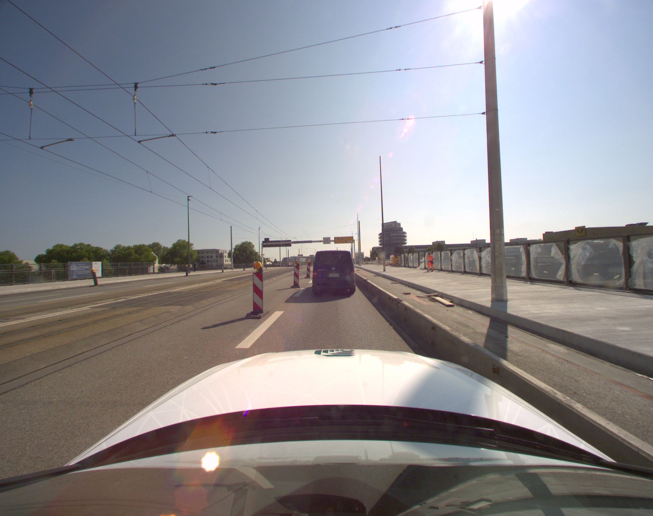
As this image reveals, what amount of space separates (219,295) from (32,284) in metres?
26.0

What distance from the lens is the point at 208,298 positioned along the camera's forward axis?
8.85m

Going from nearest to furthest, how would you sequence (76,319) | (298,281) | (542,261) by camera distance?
(76,319) → (542,261) → (298,281)

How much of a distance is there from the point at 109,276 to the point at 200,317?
109ft

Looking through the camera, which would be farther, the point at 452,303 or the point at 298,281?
the point at 298,281

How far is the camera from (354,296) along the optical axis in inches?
395

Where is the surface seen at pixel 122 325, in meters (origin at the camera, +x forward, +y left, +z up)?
(5.22, 4.47, -1.46)

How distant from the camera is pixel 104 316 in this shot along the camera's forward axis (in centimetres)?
632

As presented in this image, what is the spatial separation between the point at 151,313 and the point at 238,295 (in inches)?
164

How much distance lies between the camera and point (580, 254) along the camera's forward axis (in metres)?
9.66

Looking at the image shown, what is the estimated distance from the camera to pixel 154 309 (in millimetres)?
6995

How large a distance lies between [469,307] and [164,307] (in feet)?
30.7

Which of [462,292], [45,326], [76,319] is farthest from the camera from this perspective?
[462,292]

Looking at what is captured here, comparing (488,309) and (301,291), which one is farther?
(301,291)

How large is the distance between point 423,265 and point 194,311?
78.0 ft

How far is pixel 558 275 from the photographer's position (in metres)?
10.4

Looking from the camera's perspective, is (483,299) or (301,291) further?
(301,291)

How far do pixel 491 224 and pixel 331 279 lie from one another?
582 cm

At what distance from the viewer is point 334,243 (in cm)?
7439

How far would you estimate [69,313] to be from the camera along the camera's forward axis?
6.66 metres

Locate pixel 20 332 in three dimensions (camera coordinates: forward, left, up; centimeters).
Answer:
(487, 619, -150)

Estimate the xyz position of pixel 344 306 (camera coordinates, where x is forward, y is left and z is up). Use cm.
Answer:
(785, -44, -157)

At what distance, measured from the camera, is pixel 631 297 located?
680 cm
